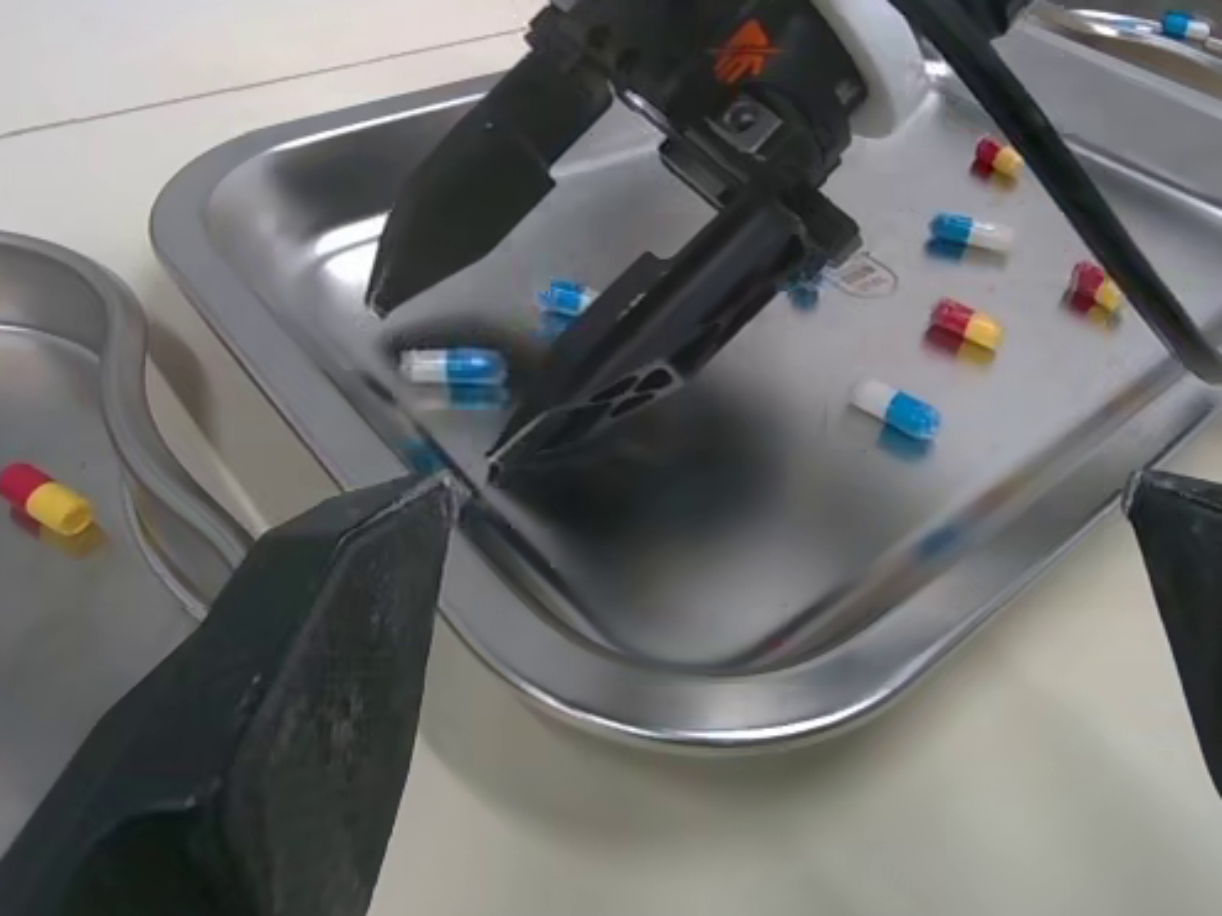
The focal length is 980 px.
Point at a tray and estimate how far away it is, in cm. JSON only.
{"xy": [744, 571], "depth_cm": 18.3}
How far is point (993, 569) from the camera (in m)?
0.156
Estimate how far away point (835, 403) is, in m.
0.223
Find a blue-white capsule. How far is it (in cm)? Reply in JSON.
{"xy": [425, 366], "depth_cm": 21.4}
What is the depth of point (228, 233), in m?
0.222
